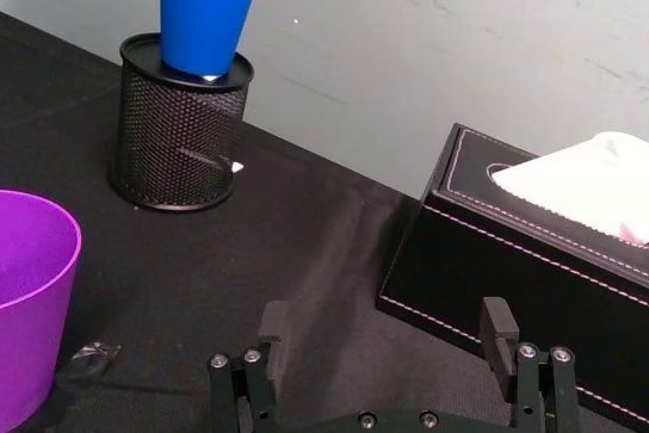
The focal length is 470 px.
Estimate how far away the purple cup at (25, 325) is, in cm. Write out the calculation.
Physical size: about 9.2 cm
Edges: (25, 193), (25, 419)
Apparent size = 419 - 193 = 226 px
Distance from the camera = focal length * physical size / apparent size = 470 * 9.2 / 226 = 19.1 cm
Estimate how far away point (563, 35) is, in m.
0.580
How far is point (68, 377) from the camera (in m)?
0.210
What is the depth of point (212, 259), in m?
0.298
